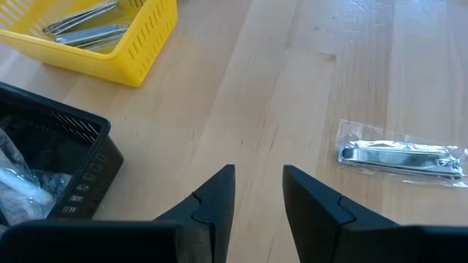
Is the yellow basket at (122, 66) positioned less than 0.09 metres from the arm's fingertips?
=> No
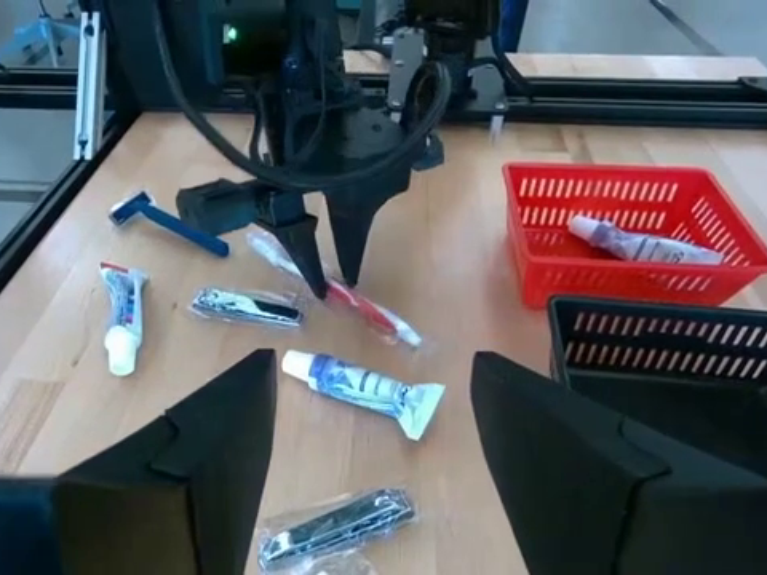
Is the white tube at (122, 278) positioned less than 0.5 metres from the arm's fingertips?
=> Yes
